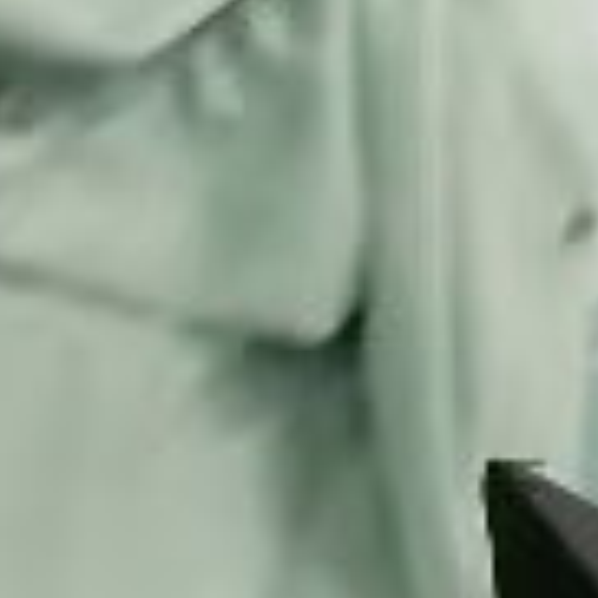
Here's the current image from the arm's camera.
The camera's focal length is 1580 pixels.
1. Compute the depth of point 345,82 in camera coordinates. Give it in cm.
44.9
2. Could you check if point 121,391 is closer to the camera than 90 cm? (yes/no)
yes
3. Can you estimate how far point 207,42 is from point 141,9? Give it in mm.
23
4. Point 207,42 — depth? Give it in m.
0.413
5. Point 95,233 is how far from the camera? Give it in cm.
38.3
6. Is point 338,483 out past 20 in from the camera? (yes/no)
no
